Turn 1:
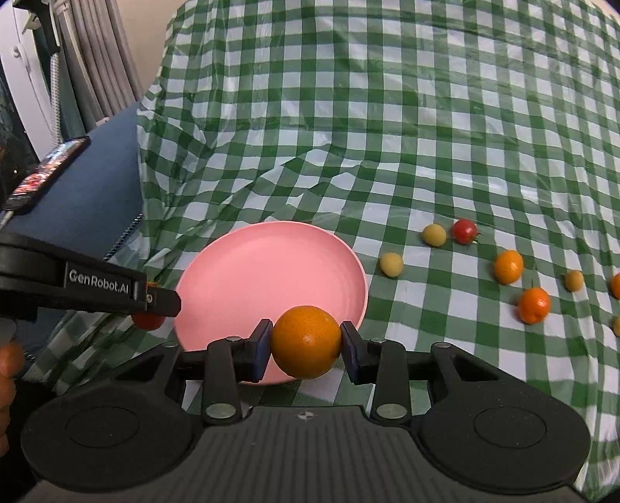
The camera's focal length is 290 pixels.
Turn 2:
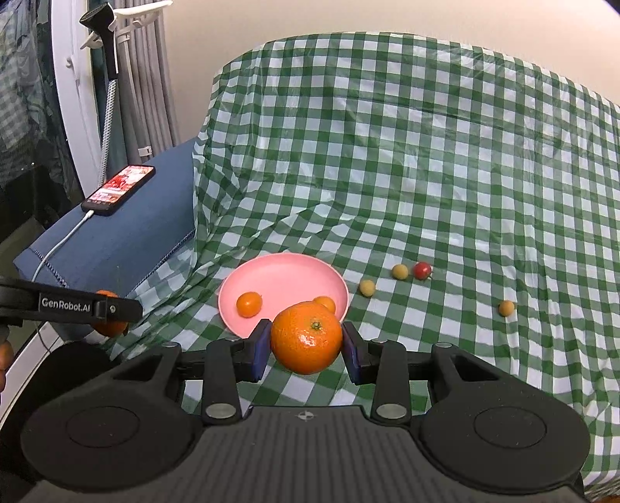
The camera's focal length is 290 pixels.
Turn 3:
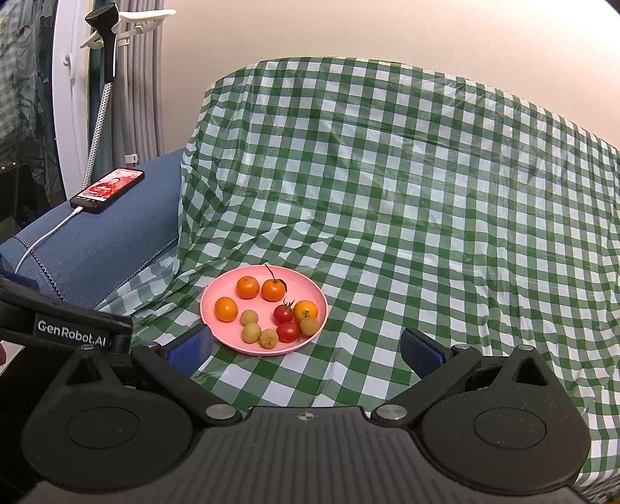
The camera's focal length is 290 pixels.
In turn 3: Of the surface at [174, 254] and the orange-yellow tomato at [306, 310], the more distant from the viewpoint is the surface at [174, 254].
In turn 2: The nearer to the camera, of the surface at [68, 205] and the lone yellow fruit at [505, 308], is the lone yellow fruit at [505, 308].
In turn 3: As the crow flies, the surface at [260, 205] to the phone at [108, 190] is 36.7 centimeters.
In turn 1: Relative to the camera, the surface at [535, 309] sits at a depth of 22.3 centimeters.
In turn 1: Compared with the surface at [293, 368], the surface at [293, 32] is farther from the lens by 30.1 centimeters.
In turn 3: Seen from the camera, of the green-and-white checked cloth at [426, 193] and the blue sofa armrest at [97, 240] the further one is the green-and-white checked cloth.
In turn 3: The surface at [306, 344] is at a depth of 38.0 centimeters.
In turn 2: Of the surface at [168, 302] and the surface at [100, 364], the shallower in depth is the surface at [100, 364].
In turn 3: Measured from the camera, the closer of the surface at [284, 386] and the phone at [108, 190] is the surface at [284, 386].
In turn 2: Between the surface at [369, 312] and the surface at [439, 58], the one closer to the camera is the surface at [369, 312].
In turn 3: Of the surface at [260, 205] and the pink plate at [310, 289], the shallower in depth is the pink plate at [310, 289].
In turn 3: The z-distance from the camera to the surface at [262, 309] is 45.8 centimeters.
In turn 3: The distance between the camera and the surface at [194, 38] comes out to 77.6 centimeters.
